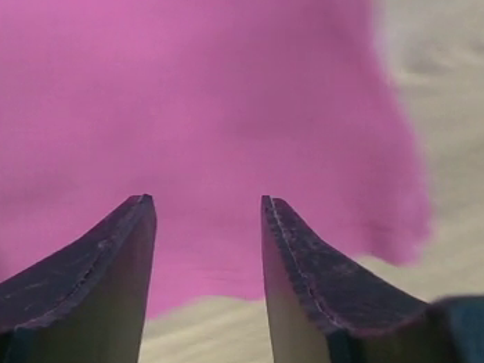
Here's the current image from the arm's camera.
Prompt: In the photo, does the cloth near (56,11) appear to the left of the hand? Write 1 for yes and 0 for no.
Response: 1

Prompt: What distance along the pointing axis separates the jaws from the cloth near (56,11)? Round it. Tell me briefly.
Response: Approximately 0.08 metres.

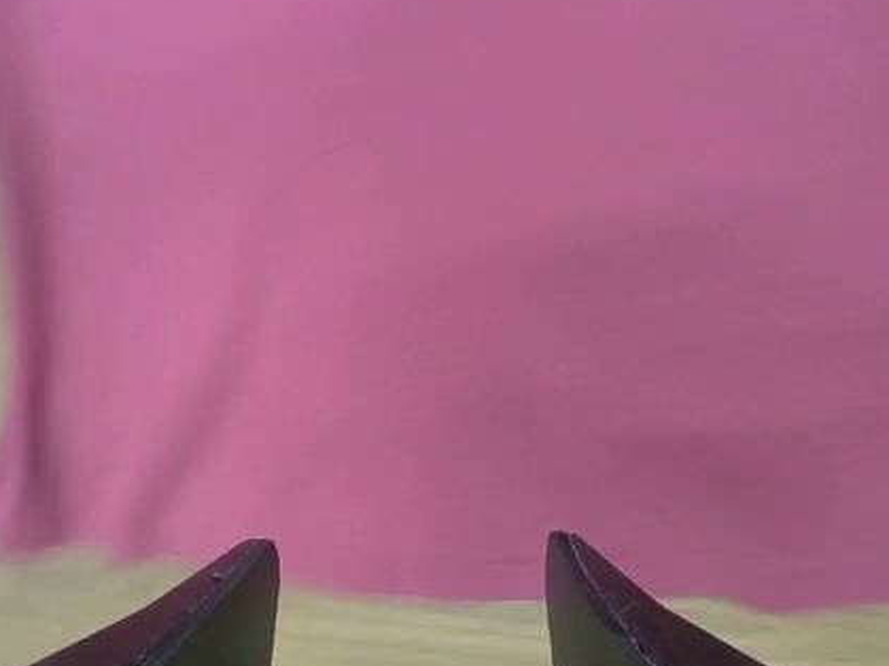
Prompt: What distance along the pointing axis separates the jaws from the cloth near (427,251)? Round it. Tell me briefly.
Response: Approximately 0.12 metres.

